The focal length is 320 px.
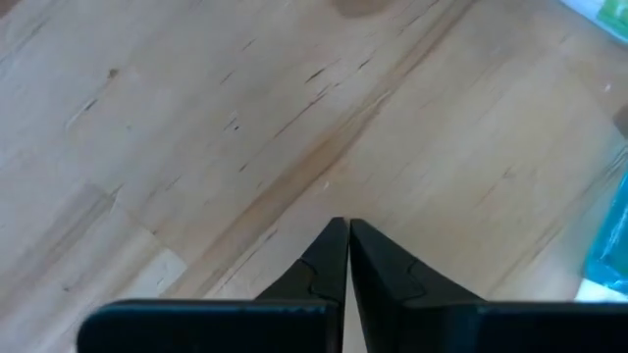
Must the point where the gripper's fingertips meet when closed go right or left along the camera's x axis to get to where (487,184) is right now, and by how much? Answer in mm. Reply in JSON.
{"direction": "right", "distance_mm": 47}

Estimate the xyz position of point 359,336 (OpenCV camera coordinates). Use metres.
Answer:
(0.014, 0.052, 0.105)

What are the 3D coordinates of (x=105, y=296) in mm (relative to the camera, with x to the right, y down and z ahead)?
(-61, 34, 91)

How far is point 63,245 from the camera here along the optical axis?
8.8cm

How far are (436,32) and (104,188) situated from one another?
10.7cm

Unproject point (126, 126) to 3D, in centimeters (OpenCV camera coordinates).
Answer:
(-5.2, -1.4, 8.7)

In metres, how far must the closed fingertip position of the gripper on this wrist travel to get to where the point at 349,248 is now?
0.018

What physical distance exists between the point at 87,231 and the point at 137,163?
24mm

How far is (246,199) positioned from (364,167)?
1.46 inches

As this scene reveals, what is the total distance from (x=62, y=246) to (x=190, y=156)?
0.043 meters

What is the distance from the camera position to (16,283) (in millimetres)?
87

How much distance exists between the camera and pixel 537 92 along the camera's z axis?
105 millimetres

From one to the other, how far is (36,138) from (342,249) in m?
0.086

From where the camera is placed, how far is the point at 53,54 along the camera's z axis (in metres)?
0.082

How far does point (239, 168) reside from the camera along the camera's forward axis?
3.66 inches

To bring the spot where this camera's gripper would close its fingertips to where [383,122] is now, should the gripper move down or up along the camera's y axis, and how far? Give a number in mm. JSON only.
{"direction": "up", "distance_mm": 37}

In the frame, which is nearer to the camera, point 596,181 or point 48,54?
point 48,54

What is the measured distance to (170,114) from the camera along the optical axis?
8.8 cm

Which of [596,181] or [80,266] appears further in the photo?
[596,181]

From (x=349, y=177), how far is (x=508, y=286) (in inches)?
2.81

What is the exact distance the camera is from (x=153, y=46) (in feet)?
0.280

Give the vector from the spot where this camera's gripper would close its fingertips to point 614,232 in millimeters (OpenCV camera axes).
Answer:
(94, 0, 0)

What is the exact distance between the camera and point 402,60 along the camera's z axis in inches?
3.80

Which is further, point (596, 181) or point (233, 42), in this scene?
point (596, 181)

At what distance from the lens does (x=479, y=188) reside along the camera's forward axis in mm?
106
